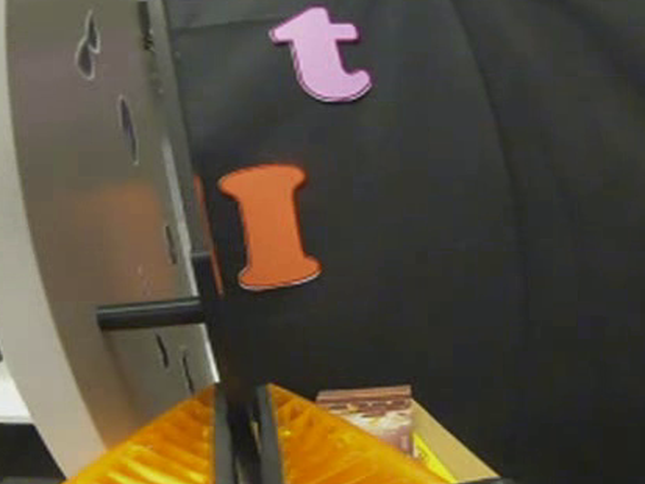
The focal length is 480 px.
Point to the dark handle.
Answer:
[150, 309]

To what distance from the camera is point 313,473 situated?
0.10m

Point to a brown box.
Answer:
(370, 412)

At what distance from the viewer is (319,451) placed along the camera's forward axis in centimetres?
10.8

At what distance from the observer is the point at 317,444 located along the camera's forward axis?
11.1 cm

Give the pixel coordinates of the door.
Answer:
(41,174)

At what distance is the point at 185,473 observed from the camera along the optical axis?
0.09 metres
